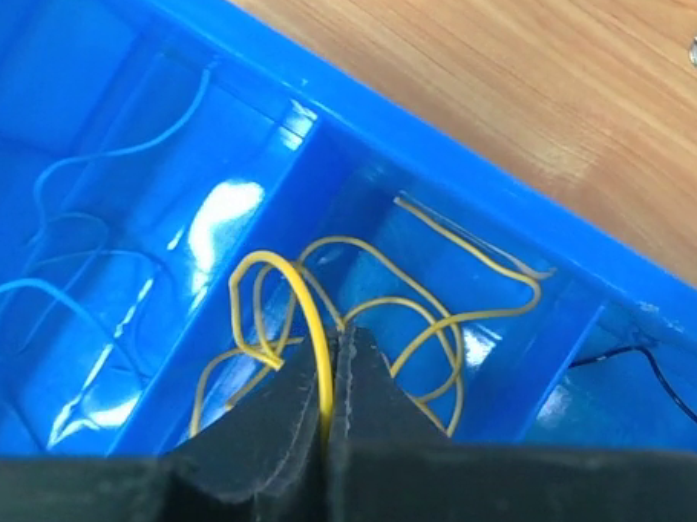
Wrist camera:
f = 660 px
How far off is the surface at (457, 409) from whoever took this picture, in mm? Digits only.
207
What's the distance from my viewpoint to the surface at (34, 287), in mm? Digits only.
229
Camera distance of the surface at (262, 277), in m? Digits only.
0.196
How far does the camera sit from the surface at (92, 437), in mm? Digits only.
231
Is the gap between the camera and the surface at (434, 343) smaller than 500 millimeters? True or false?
true
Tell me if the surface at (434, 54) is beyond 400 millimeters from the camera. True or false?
false
